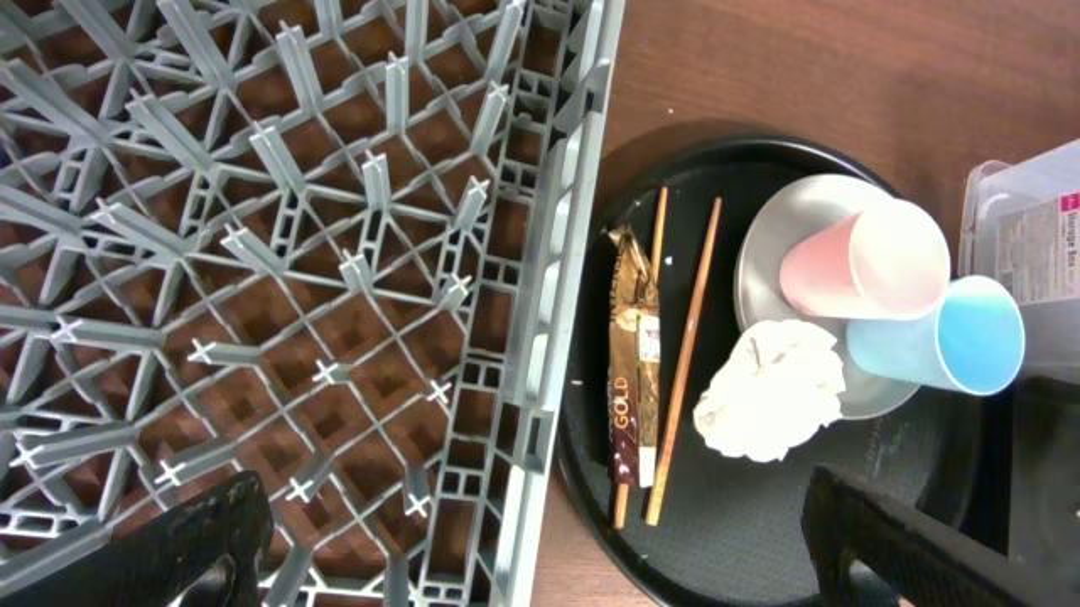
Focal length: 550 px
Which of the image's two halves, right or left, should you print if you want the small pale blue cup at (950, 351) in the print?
Right.
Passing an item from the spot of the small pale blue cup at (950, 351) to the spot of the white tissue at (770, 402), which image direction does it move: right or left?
Left.
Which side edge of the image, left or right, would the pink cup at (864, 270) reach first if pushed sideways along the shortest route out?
Right.
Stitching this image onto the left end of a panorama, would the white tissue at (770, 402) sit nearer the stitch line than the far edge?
Yes.
